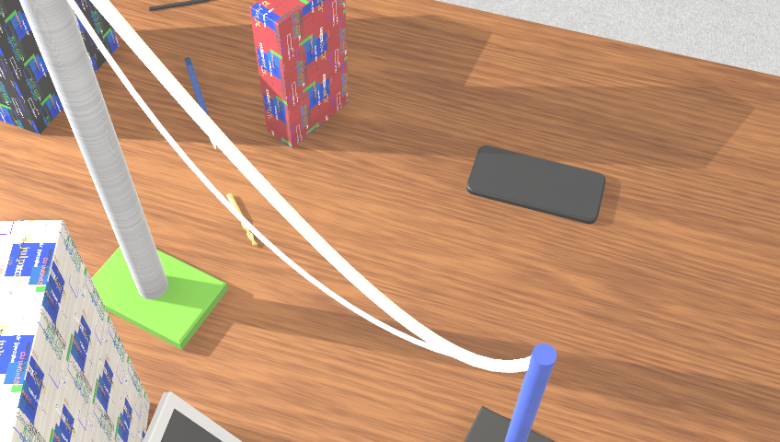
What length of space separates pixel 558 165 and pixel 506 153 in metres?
0.058

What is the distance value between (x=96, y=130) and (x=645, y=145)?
604 millimetres

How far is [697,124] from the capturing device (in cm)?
100.7

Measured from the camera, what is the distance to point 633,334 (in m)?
0.846

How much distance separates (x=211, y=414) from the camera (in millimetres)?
791

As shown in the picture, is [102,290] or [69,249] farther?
[102,290]

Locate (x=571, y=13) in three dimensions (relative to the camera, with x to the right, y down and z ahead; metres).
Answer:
(0.456, -0.521, 2.218)

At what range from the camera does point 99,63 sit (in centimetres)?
104.3

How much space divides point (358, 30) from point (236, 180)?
26.9 centimetres

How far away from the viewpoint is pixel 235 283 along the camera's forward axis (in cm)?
87.3

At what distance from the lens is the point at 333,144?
982 millimetres

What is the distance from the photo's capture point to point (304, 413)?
79.3cm

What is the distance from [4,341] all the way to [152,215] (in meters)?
0.408

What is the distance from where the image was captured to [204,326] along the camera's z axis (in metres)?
0.844

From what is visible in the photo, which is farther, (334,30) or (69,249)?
(334,30)

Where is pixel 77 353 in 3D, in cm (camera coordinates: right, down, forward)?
(-21.1, 8.9, 59.8)

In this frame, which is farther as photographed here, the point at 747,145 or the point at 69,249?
the point at 747,145
